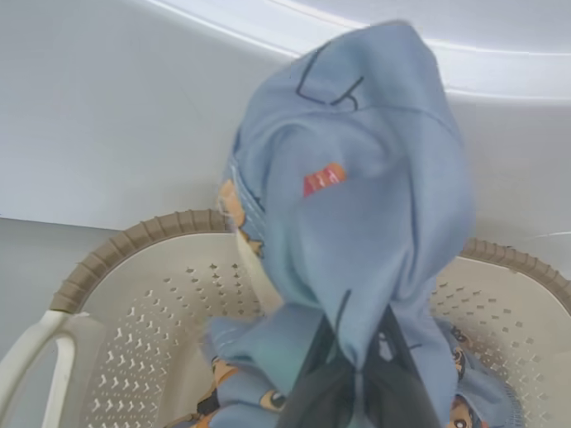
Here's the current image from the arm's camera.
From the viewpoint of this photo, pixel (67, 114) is 0.18 m away.
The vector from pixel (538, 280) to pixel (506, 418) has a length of 0.10 m.
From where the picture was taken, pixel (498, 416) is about 0.23 m away.
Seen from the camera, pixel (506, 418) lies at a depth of 0.23 m.
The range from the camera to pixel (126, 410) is 0.23 m.
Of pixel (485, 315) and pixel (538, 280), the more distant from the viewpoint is pixel (485, 315).
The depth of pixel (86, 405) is 0.20 m.
